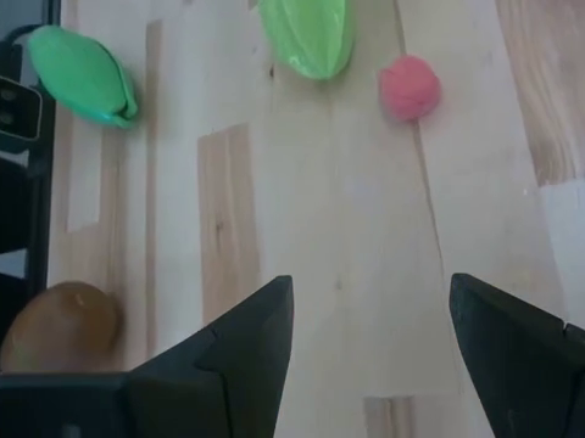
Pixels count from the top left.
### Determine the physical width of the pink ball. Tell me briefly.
Around 2.5 centimeters across.

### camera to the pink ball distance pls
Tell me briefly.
It's 17.3 centimeters away.

